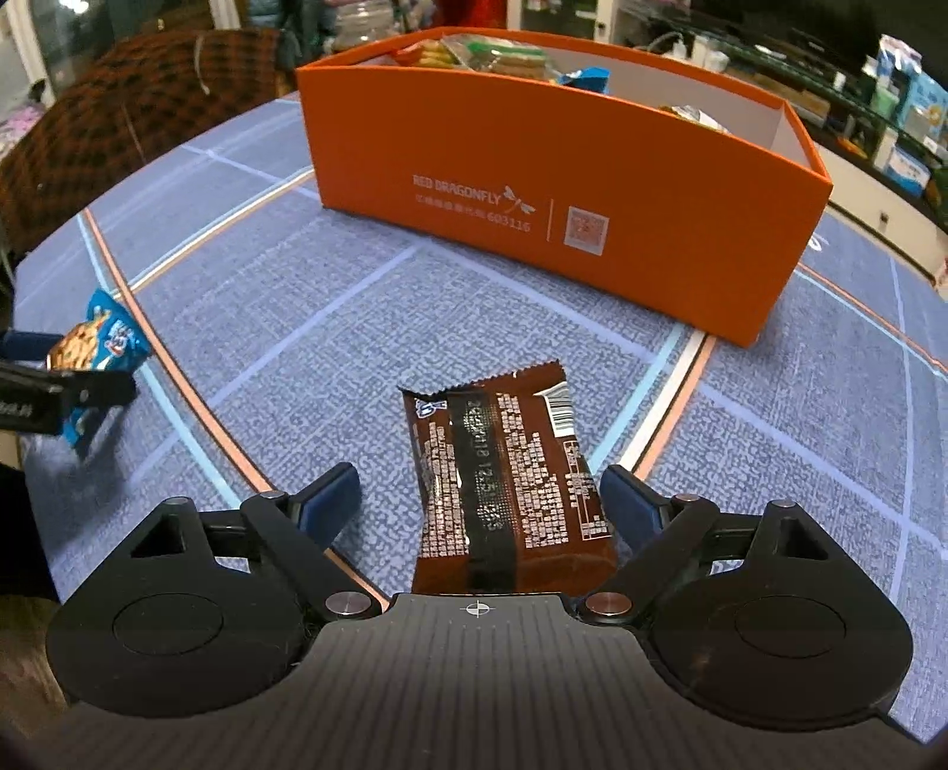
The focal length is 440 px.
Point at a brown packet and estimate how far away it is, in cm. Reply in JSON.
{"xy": [515, 519], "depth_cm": 13.2}
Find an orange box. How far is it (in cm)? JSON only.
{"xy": [679, 217], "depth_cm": 17.1}
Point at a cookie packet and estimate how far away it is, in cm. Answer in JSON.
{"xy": [110, 340], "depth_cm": 17.8}
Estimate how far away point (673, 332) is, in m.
0.209
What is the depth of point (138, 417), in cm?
17.3
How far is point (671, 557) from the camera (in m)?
0.069
